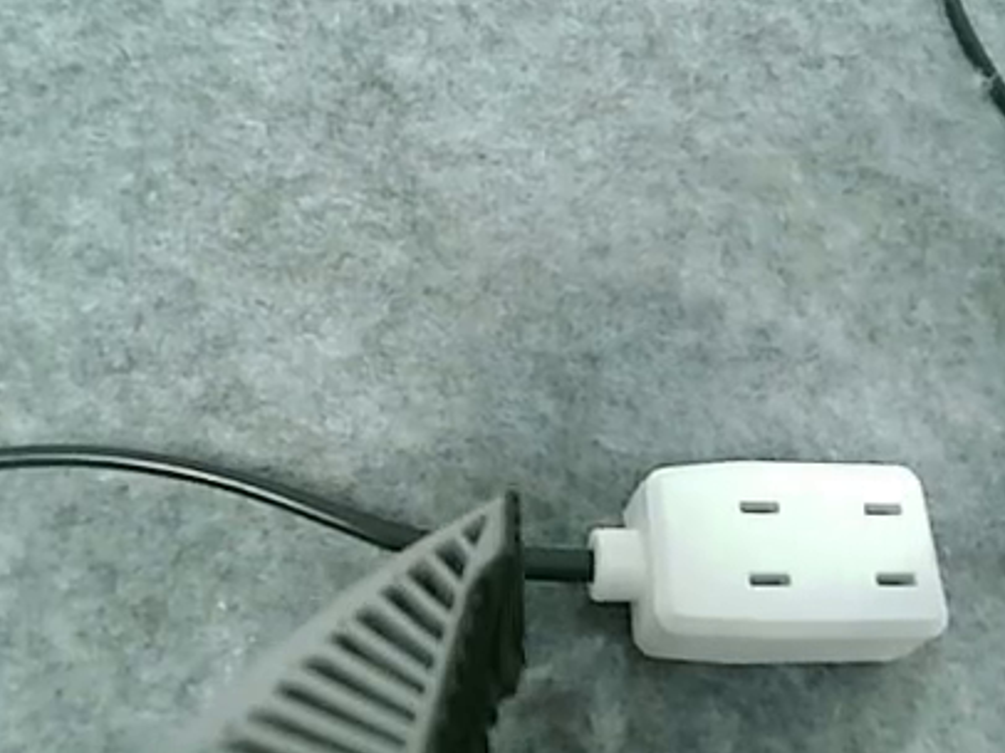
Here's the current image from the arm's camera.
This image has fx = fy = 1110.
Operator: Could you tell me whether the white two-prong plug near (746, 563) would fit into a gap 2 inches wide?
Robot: yep
